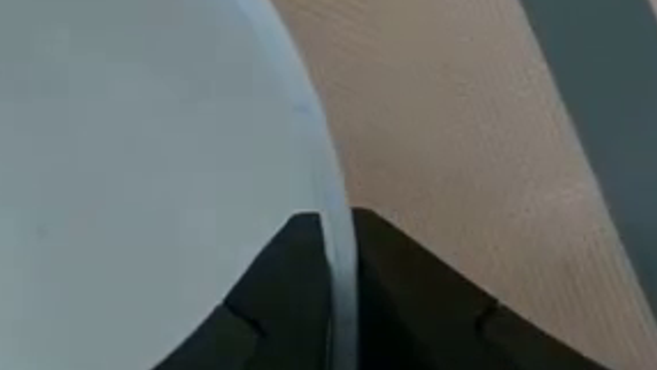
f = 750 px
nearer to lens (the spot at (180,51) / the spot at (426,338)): the spot at (426,338)
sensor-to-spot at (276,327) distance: 0.070 metres
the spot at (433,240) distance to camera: 0.176 metres
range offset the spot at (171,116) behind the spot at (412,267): 0.031 metres
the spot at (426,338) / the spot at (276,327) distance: 0.014 metres
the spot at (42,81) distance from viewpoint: 0.123 metres
